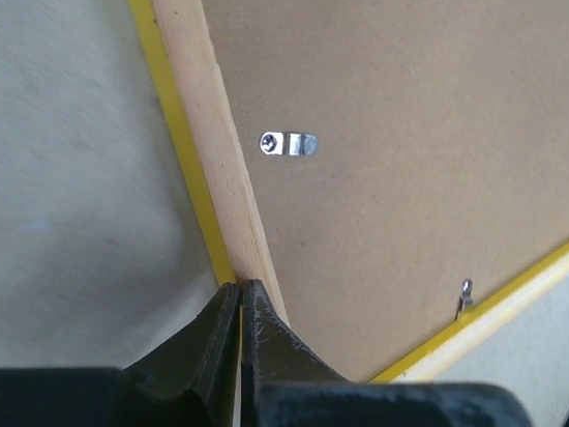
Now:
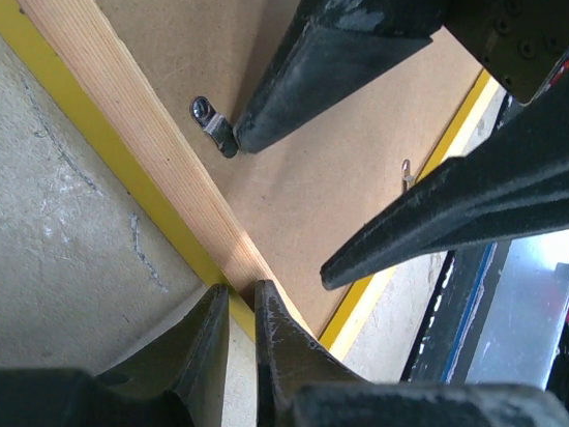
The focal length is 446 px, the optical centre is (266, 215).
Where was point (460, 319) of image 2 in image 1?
out of view
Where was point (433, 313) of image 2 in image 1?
out of view
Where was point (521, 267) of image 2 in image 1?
out of view
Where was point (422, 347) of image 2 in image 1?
out of view
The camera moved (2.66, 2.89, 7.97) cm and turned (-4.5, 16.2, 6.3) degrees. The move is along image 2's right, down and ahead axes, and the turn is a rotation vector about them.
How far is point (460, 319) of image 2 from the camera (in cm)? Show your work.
Same point in image 1: out of view, so can't triangulate
Depth by eye ≈ 35.8 cm
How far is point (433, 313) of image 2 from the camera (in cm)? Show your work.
Same point in image 1: out of view, so can't triangulate
Depth by eye ≈ 32.2 cm
